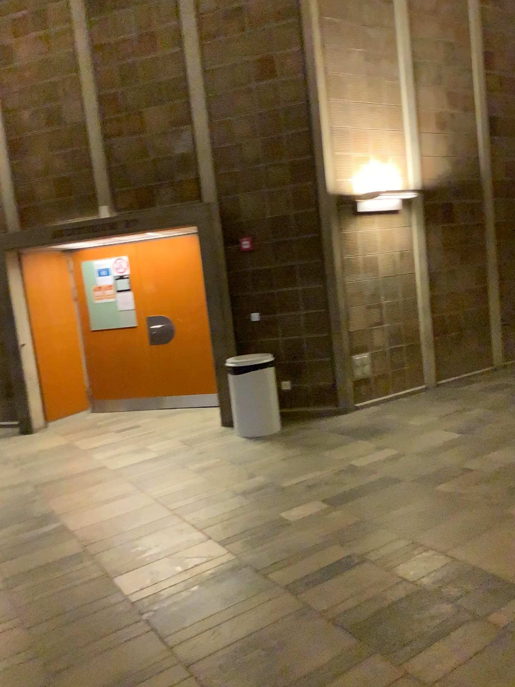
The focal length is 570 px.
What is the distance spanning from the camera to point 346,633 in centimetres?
230

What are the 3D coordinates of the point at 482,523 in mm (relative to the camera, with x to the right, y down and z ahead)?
(1217, 1006, 3061)

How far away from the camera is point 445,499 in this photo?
3.42m

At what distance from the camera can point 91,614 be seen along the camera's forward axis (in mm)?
2641

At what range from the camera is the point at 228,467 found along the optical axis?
4527mm

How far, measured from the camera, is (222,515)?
3.58 metres

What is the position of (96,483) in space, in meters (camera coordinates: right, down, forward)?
(-1.25, 1.15, 4.46)

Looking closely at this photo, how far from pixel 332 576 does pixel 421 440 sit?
6.89 ft

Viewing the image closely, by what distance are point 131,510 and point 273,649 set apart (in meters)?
1.83

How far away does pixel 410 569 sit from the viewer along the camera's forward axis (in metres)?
2.70

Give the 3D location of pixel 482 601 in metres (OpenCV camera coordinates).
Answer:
(0.95, 1.11, 2.39)

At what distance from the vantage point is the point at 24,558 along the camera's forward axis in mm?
3312

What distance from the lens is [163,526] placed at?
3523 mm

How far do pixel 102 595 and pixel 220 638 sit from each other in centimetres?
75

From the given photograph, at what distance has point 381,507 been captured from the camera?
3.42 meters
